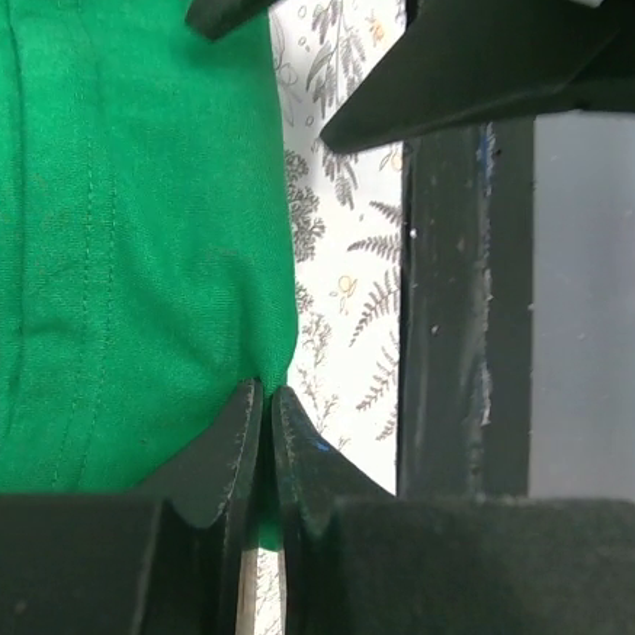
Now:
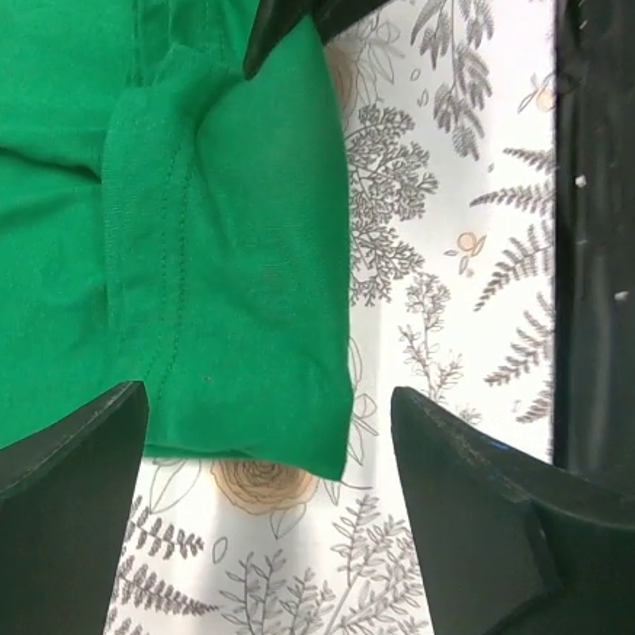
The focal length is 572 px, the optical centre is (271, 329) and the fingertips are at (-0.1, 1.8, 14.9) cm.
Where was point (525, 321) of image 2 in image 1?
[381, 355]
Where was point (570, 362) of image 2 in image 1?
[404, 385]
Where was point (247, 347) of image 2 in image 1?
[192, 401]
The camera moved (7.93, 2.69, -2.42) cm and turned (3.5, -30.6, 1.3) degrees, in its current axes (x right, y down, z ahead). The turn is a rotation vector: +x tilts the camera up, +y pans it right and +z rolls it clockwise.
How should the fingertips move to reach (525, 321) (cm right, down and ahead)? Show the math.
Same point in image 1: (381, 355)
Lens distortion: small
With the camera's turn undone = (381, 355) rotated by (-3.5, 30.6, -1.3) degrees = (780, 397)
Disparity in x = 780 − 525 = 255 px
Pixels from centre = 780 − 271 = 509 px
Depth = (focal length × move right − pixels from centre × move ahead) ÷ disparity = (572 × 7.93 − 509 × (-2.42)) ÷ 255 = (4535.96 − (-1231.78)) ÷ 255 = 5767.74 ÷ 255 = 22.6 cm
Right of the camera = (x − centre x) × depth ÷ focal length = (525 − 271) × 22.6 ÷ 572 = 10.0 cm
Down from the camera = (y − centre y) × depth ÷ focal length = (321 − 329) × 22.6 ÷ 572 = -0.3 cm
Offset = (right, down, depth) − fingertips = (10.0, -0.3, 22.6) − (-0.1, 1.8, 14.9) = (10.1, -2.1, 7.7) cm
Is that point where the fingertips would close? no
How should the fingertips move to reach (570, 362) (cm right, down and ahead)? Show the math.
Same point in image 1: (404, 385)
Lens distortion: small
With the camera's turn undone = (404, 385) rotated by (-3.5, 30.6, -1.3) degrees = (824, 439)
Disparity in x = 824 − 570 = 254 px
Pixels from centre = 824 − 271 = 553 px
Depth = (focal length × move right − pixels from centre × move ahead) ÷ disparity = (572 × 7.93 − 553 × (-2.42)) ÷ 254 = (4535.96 − (-1338.26)) ÷ 254 = 5874.22 ÷ 254 = 23.1 cm
Right of the camera = (x − centre x) × depth ÷ focal length = (570 − 271) × 23.1 ÷ 572 = 12.1 cm
Down from the camera = (y − centre y) × depth ÷ focal length = (362 − 329) × 23.1 ÷ 572 = 1.3 cm
Offset = (right, down, depth) − fingertips = (12.1, 1.3, 23.1) − (-0.1, 1.8, 14.9) = (12.2, -0.5, 8.2) cm
Is that point where the fingertips would close? no
